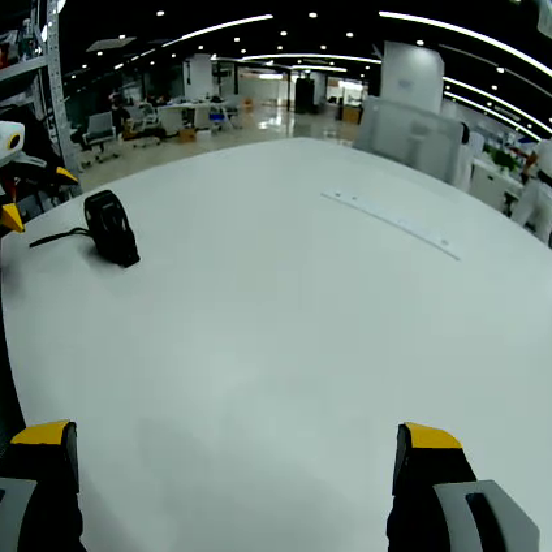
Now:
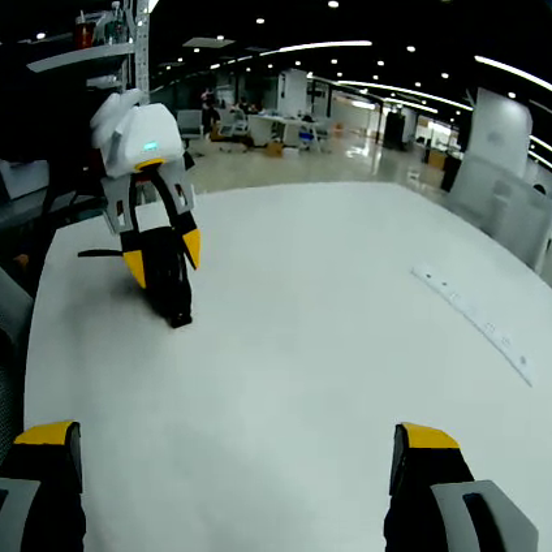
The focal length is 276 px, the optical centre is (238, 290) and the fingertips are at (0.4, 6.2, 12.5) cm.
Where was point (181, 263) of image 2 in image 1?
[122, 213]
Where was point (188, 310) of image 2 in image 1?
[136, 253]
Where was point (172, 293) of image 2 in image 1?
[119, 241]
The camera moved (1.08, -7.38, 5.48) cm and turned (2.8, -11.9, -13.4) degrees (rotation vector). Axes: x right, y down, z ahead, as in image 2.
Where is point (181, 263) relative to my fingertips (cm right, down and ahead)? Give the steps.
In image 1: (122, 213)
Lens distortion: too large to triangulate
Depth: about 29.6 cm
Right of the camera = (x - centre x) * depth / focal length = (181 - 238) * 29.6 / 276 = -6.1 cm
Down from the camera = (y - centre y) * depth / focal length = (263 - 290) * 29.6 / 276 = -2.9 cm
Offset = (right, down, depth) - fingertips = (-6.1, -2.9, 29.6) - (0.4, 6.2, 12.5) = (-6.5, -9.1, 17.1) cm
Between the fingers? no
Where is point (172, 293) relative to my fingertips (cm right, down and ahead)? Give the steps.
In image 1: (119, 241)
Lens distortion: too large to triangulate
Depth: about 29.8 cm
Right of the camera = (x - centre x) * depth / focal length = (172 - 238) * 29.8 / 276 = -7.1 cm
Down from the camera = (y - centre y) * depth / focal length = (293 - 290) * 29.8 / 276 = 0.3 cm
Offset = (right, down, depth) - fingertips = (-7.1, 0.3, 29.8) - (0.4, 6.2, 12.5) = (-7.5, -5.9, 17.3) cm
Between the fingers? no
